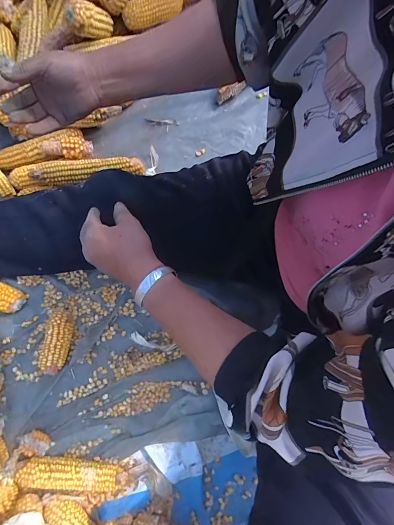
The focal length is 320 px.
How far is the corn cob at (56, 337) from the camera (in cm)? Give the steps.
Edge pixels: (66, 310), (48, 374)
Physical span ≈ 12.4 cm
Span in the image = √((66 − 48)² + (374 − 310)²) = 66 px
Depth = focal length × physical span ÷ span in the image = 320 × 12.4 ÷ 66 = 60.1 cm
